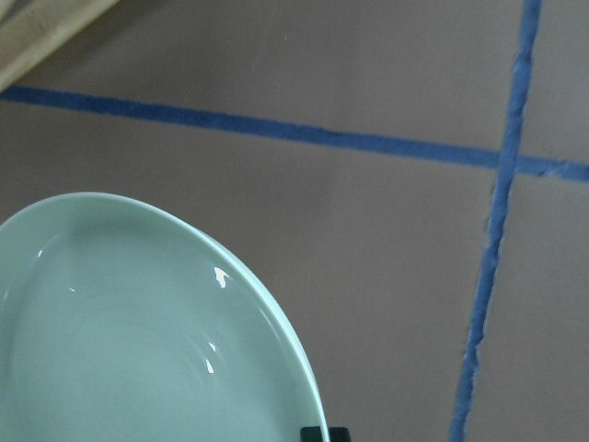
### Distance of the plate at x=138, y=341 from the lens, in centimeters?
Estimated at 19 cm.

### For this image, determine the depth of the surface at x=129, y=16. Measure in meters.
0.27 m or so.

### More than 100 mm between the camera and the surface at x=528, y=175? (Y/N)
Y

